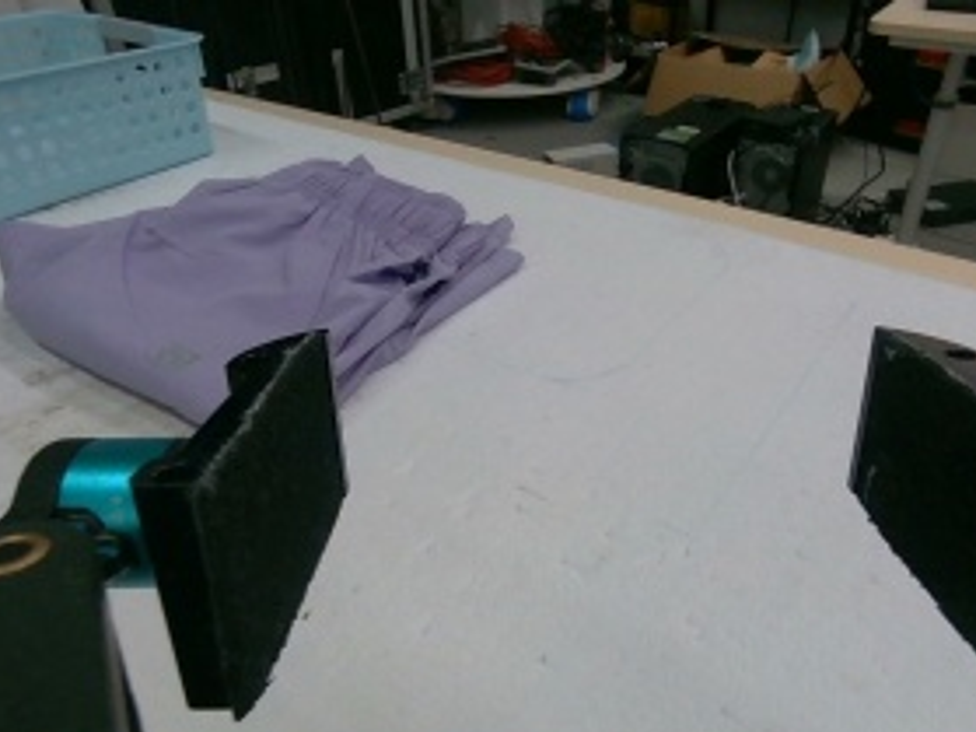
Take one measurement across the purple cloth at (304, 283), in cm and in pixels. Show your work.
Real size ≈ 23.8 cm
Endpoints: (37, 337), (507, 243)
Size in the image = √((507 − 37)² + (337 − 243)²) = 479 px
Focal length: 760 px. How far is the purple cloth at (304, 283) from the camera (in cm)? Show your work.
Depth = focal length × real size / size in the image = 760 × 23.8 / 479 = 37.8 cm
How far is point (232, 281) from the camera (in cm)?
38.7
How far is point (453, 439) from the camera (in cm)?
30.9
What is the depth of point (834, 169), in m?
2.369
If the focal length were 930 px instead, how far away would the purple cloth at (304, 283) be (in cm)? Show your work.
Depth = focal length × real size / size in the image = 930 × 23.8 / 479 = 46.2 cm
